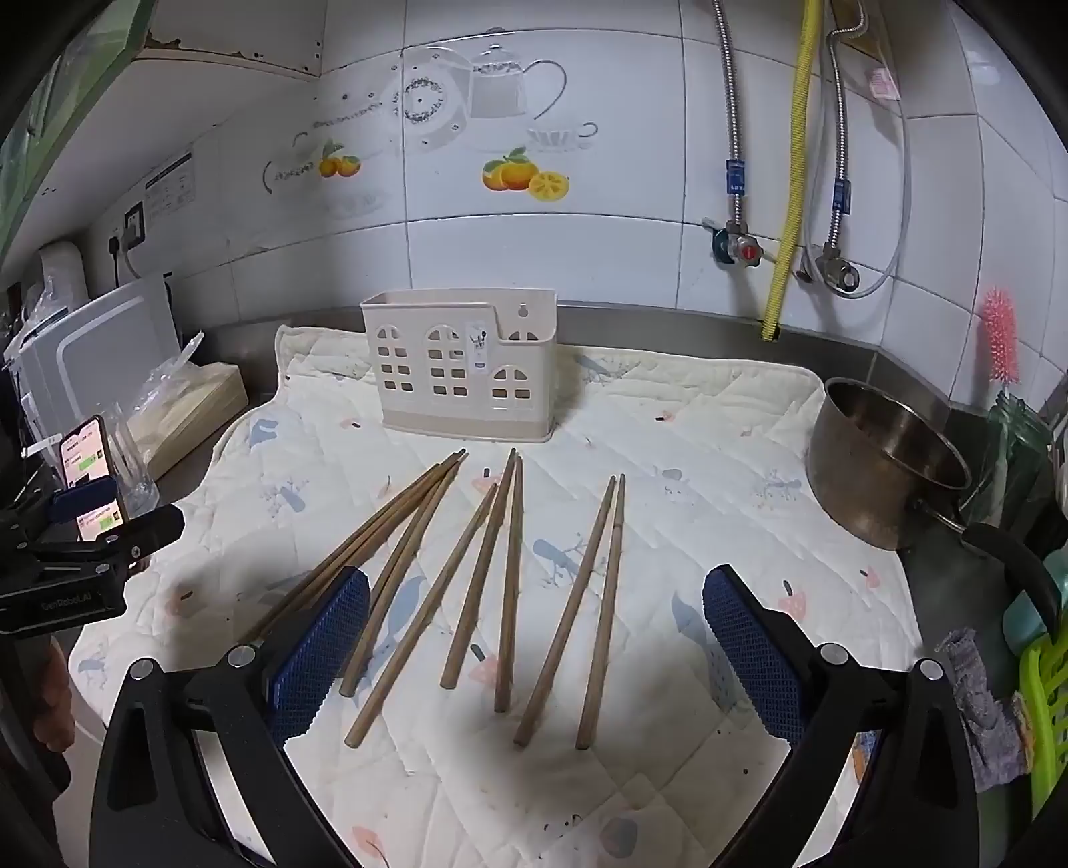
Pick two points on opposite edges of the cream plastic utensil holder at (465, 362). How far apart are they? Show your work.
True size ≈ 15.5 cm
Edges: (458, 290), (458, 437)
Apparent size = 437 − 290 = 147 px
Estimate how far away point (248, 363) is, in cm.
53.9
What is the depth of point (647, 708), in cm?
19.0
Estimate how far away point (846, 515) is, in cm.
28.6
